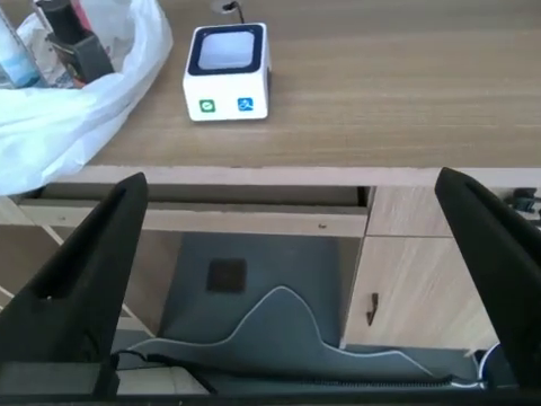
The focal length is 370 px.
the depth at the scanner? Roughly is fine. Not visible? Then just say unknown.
426 millimetres

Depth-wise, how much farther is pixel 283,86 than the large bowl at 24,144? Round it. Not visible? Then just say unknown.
unknown

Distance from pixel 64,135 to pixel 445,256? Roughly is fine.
553 millimetres

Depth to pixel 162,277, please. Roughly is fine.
1073 millimetres

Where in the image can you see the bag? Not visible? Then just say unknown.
50,124

